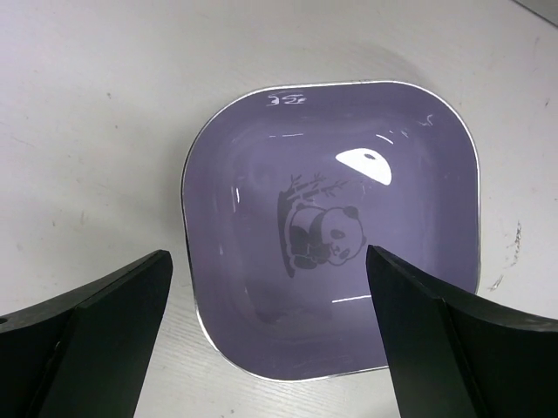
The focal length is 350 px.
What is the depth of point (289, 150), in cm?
18.5
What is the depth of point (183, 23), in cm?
17.7
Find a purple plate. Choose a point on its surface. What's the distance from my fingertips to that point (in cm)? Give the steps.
Where the fingertips would meet: pixel (268, 256), depth ≈ 14.9 cm
Purple plate: pixel (302, 174), depth ≈ 19.1 cm
Ahead = object depth − fingertip depth = 19.1 − 14.9 = 4.2 cm
Right of the fingertips ≈ 1.7 cm
Down from the fingertips ≈ -4.0 cm
Distance = √(ahead² + right² + down²) = √(4.2² + 1.7² + (-4.0)²) = 6.0 cm
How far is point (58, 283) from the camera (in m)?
0.189
